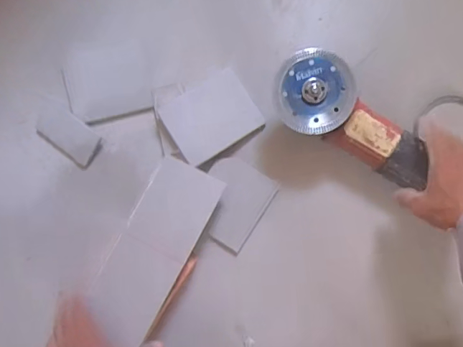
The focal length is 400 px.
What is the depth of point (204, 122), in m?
0.57
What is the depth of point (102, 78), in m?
0.59
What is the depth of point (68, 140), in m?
0.59
